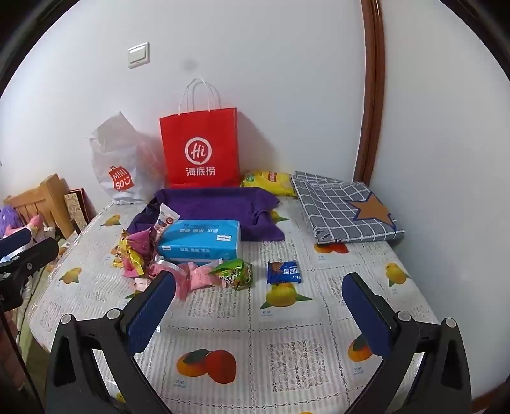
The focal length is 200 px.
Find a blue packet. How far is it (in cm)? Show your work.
Pixel: (280, 272)
Edge pixels: (267, 273), (299, 271)
Apparent span = sqrt((299 - 267)**2 + (273 - 271)**2) = 32 px
Physical span ~ 5.9 cm
Distance from the camera = focal length * physical span / apparent span = 200 * 5.9 / 32 = 36.9 cm
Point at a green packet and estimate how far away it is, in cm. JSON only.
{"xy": [236, 272], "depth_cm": 30.8}
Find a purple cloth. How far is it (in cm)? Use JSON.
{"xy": [248, 206], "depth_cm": 55.2}
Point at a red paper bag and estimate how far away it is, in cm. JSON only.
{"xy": [200, 140], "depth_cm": 52.1}
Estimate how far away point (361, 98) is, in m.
0.535
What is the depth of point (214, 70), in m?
0.483
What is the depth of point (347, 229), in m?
0.428
